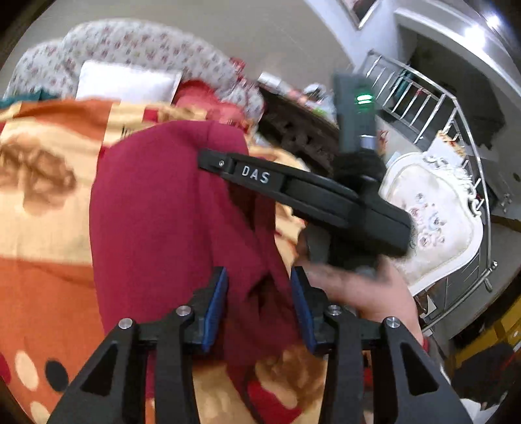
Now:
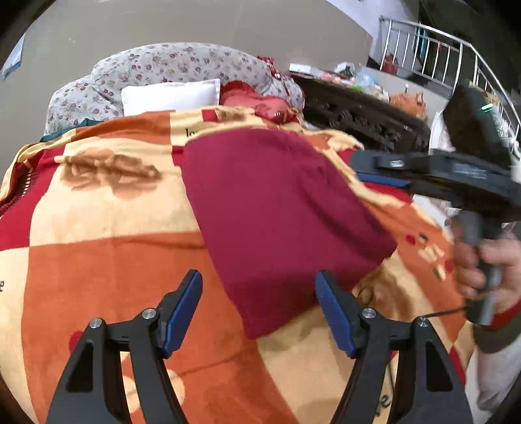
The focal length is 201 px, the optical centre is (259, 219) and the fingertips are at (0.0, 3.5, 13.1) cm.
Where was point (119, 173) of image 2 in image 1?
[38, 175]
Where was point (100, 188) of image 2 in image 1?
[15, 193]
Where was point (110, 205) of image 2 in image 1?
[17, 219]
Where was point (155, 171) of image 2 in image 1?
[72, 178]
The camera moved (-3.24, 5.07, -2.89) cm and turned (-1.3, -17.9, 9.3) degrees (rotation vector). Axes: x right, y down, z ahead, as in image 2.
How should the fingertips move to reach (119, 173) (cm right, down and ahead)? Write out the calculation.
In image 1: (38, 175)
Lens distortion: too large to triangulate
Depth ≈ 24.6 cm
Right of the camera ≈ -21.3 cm
Down from the camera ≈ -7.0 cm
Offset = (right, down, depth) − fingertips = (-21.3, -7.0, 24.6) − (0.0, 3.5, 13.1) = (-21.3, -10.5, 11.5) cm
Would closing now pinch that exact spot? no
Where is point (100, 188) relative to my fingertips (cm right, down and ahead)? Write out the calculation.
In image 1: (15, 193)
Lens distortion: too large to triangulate
Depth ≈ 20.0 cm
Right of the camera ≈ -21.0 cm
Down from the camera ≈ -4.1 cm
Offset = (right, down, depth) − fingertips = (-21.0, -4.1, 20.0) − (0.0, 3.5, 13.1) = (-21.0, -7.6, 6.9) cm
Would closing now pinch that exact spot? no
